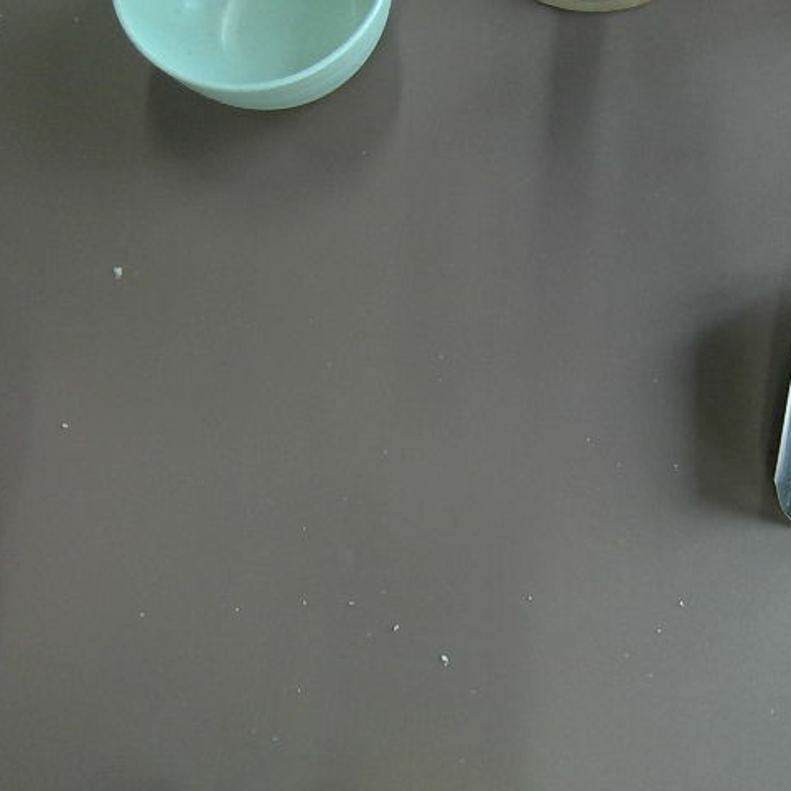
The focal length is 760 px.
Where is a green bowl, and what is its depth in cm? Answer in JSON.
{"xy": [246, 53], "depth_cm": 39.7}
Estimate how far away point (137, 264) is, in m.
0.392
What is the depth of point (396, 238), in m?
0.387
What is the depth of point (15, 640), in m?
0.367
